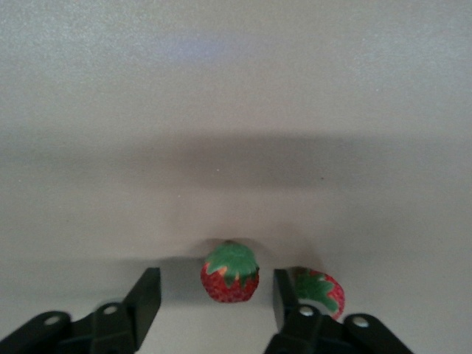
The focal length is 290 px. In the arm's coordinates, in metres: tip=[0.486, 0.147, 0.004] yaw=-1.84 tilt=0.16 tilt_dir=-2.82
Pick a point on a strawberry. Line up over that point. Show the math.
Strawberry: pixel (230, 271)
Going straight down, the gripper lands at: (219, 282)
Gap right in the picture ≈ 0.006 m
Gap up in the picture ≈ 0.016 m
Picture right, in the arm's axes = (cos(yaw), sin(yaw)) = (cos(-1.84), sin(-1.84)) = (-0.266, -0.964)
Picture up, in the arm's axes = (-sin(yaw), cos(yaw)) = (0.964, -0.266)
Move = gap right · picture right + gap up · picture up = 0.006 · (-0.266, -0.964) + 0.016 · (0.964, -0.266) = (0.014, -0.010) m
New position = tip + move = (0.486, 0.147) + (0.014, -0.010) = (0.500, 0.137) m
Distance to move = √(0.014² + (-0.010)²) = 0.017 m
Lined up before the move (within 0.02 m)? 0.017 < 0.02, so yes
